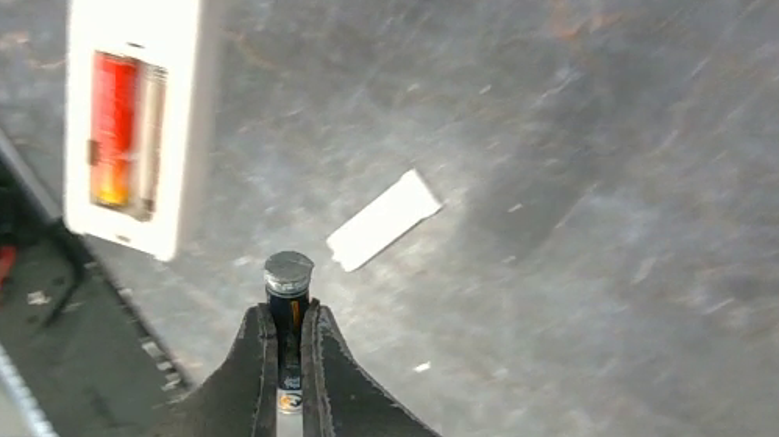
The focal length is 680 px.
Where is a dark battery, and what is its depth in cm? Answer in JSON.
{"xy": [286, 264], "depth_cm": 13.7}
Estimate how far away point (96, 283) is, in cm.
47.2
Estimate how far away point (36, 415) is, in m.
0.500
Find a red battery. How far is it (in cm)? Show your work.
Location: (116, 72)
Edges: (110, 205), (117, 57)
Size in the image = sqrt((117 - 110)**2 + (205 - 57)**2) = 148 px
Actual size ~ 4.2 cm
Depth = focal length * actual size / size in the image = 680 * 4.2 / 148 = 19.3 cm
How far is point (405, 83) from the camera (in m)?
0.368
